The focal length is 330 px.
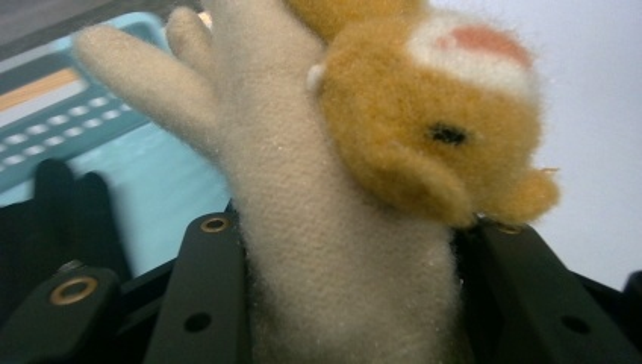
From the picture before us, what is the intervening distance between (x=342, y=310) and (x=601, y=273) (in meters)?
0.253

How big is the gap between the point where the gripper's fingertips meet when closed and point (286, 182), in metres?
0.045

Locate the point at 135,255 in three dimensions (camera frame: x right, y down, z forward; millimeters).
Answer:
(-129, 52, 229)

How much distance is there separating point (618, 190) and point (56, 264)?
1.305 feet

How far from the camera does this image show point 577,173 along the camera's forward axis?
256 millimetres

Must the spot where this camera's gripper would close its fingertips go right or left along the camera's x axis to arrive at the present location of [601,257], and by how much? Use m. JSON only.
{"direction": "right", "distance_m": 0.191}

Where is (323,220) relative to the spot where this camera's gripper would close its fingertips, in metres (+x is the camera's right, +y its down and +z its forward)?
(-0.010, 0.002, -0.043)

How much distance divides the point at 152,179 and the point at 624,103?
401 mm

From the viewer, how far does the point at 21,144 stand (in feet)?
0.833

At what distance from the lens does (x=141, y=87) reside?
96 mm

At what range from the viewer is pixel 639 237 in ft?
0.776

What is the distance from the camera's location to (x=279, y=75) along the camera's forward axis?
3.07 inches

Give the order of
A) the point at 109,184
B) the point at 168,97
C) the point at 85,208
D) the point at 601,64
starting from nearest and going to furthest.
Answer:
the point at 168,97 < the point at 85,208 < the point at 109,184 < the point at 601,64

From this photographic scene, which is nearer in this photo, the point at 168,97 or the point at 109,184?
the point at 168,97

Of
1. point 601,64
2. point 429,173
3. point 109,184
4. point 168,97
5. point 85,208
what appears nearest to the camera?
point 429,173

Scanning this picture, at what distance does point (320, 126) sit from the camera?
0.245ft

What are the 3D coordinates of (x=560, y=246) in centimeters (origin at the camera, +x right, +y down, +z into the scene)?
(17.5, 4.7, 23.6)

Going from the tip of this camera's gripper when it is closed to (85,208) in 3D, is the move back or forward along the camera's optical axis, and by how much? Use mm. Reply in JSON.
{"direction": "forward", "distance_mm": 114}

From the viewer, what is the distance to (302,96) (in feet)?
0.252

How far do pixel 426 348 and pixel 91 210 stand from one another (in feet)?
0.790

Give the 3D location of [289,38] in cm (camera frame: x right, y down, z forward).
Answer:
(-0.7, -3.5, 8.1)

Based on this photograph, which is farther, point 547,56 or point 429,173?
point 547,56

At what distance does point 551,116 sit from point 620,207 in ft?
0.282

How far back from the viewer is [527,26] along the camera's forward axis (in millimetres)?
315

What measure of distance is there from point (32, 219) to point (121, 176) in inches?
2.43

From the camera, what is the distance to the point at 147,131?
0.276 metres

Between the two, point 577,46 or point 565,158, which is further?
point 577,46
